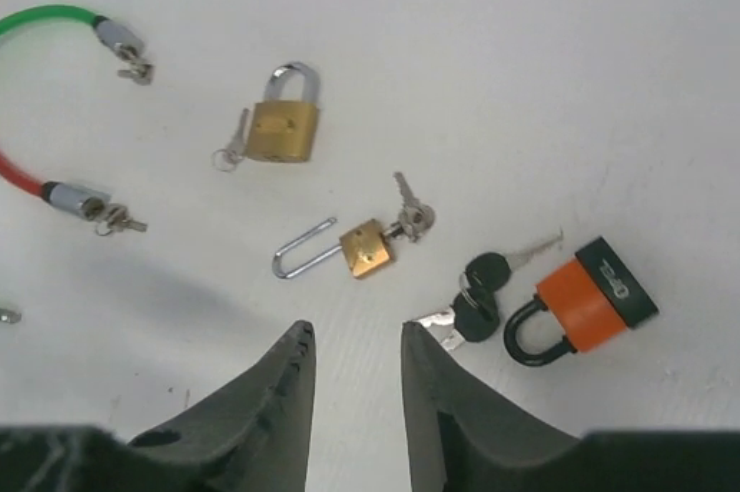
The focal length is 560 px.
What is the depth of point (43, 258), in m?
0.48
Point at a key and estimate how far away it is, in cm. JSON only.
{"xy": [491, 271], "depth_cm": 30.9}
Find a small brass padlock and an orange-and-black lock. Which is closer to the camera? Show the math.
Small brass padlock: pixel (284, 126), depth: about 37.8 cm
Orange-and-black lock: pixel (593, 295), depth: about 27.0 cm
Compare the depths: 27.0 < 37.8
Closer: orange-and-black lock
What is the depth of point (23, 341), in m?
0.47
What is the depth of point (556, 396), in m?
0.29
